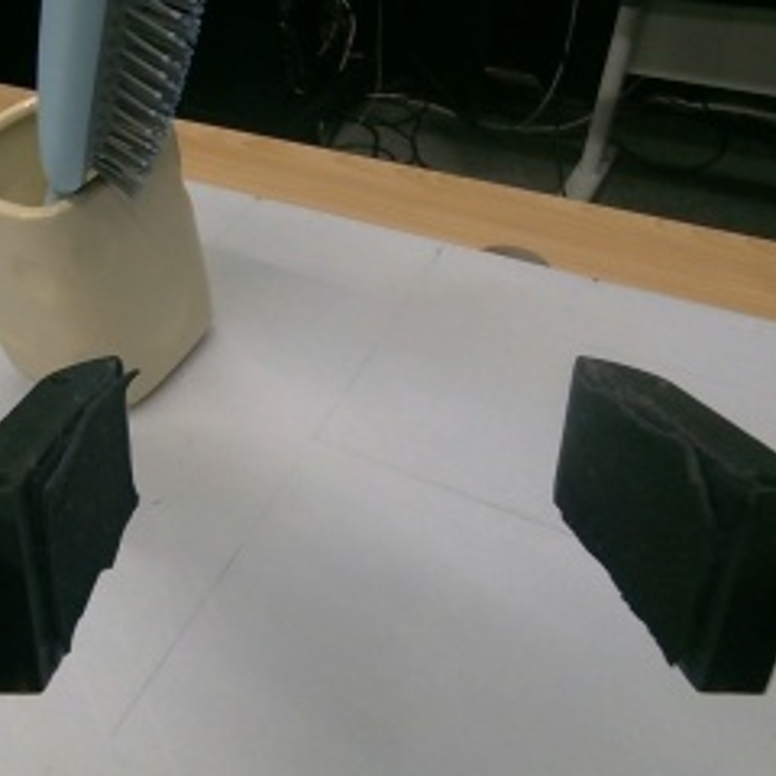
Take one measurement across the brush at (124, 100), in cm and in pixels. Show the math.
True size ≈ 4.1 cm
Edge pixels: (40, 100), (179, 100)
Apparent size = 179 − 40 = 139 px
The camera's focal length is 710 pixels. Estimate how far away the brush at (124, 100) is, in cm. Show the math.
Depth = focal length × true size / apparent size = 710 × 4.1 / 139 = 20.9 cm
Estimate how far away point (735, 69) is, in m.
1.351
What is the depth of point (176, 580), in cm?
25.7
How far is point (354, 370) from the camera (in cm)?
32.2
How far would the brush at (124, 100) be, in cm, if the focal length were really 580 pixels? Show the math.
Depth = focal length × true size / apparent size = 580 × 4.1 / 139 = 17.1 cm
